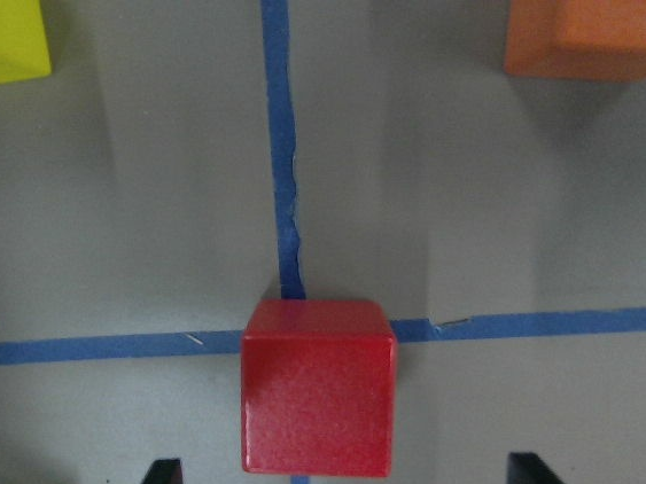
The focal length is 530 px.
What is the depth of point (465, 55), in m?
0.194
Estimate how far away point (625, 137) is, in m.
0.196
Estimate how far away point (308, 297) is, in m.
0.215
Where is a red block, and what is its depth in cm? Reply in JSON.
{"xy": [318, 358], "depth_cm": 16.6}
